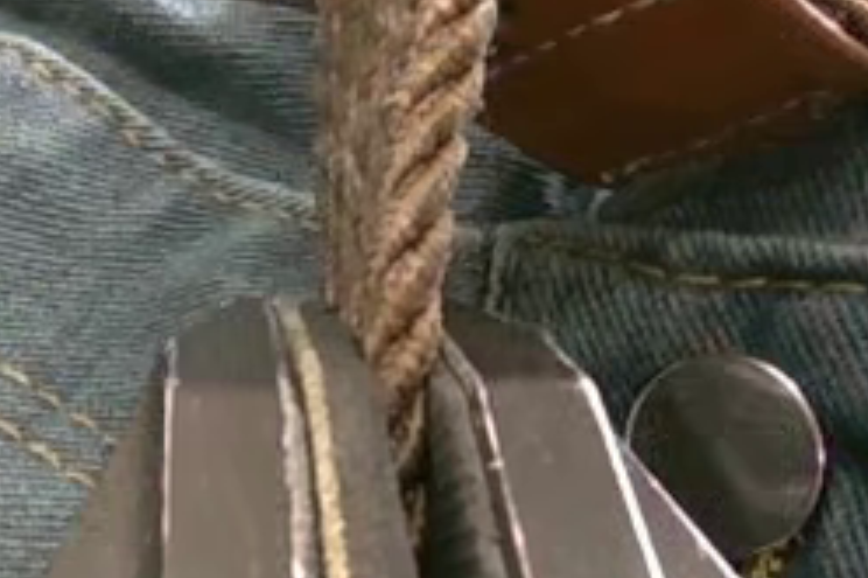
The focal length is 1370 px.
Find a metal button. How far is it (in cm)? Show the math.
Location: (722, 429)
Opposite edges: (668, 368), (803, 519)
Span in the image = √((803 − 668)² + (519 − 368)²) = 203 px
Actual span ≈ 1.5 cm
Depth = focal length × actual span ÷ span in the image = 1370 × 1.5 ÷ 203 = 10.1 cm
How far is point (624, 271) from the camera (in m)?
0.117
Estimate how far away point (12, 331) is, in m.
0.142
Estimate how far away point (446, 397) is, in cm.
7.5
